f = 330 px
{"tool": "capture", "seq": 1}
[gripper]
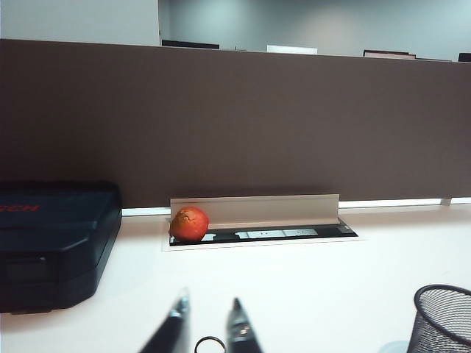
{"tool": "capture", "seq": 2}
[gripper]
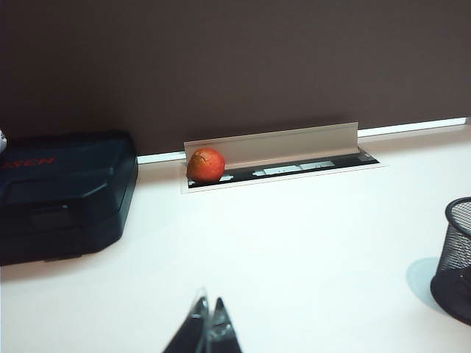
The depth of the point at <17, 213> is 41.1 cm.
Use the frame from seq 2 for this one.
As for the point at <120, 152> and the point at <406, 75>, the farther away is the point at <406, 75>.
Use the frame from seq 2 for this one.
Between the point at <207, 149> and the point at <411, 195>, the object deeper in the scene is the point at <207, 149>.
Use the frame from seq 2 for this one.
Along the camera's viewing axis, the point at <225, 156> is 68.6 cm out.
